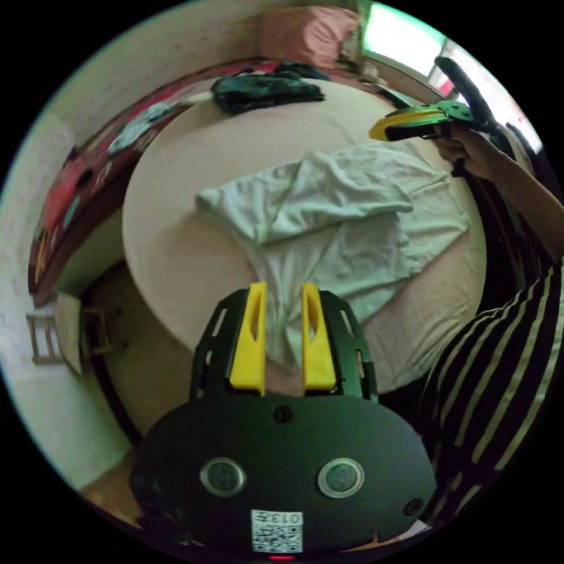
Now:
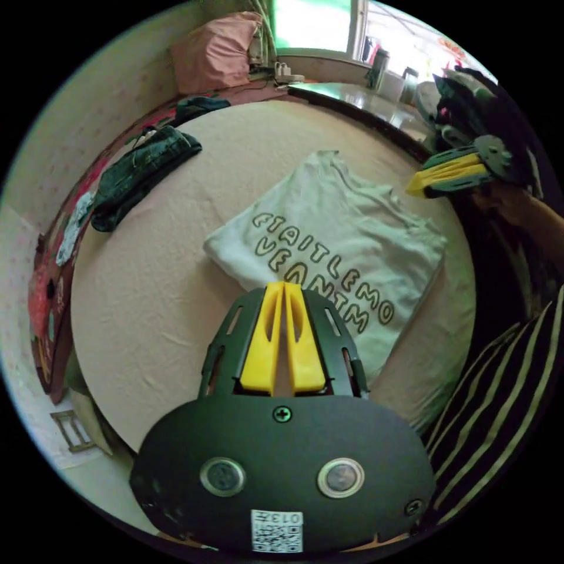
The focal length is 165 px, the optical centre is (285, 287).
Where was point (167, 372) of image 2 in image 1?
[293, 204]
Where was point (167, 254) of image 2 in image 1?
[308, 139]
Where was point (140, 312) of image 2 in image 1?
[273, 161]
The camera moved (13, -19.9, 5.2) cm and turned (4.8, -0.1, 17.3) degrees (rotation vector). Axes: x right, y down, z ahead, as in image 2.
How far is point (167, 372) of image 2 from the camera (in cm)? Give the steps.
In image 1: (293, 204)
Lens distortion: too large to triangulate
Depth ≈ 16.2 cm
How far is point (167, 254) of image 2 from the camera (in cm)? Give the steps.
In image 1: (308, 139)
Lens distortion: too large to triangulate
Depth ≈ 19.5 cm
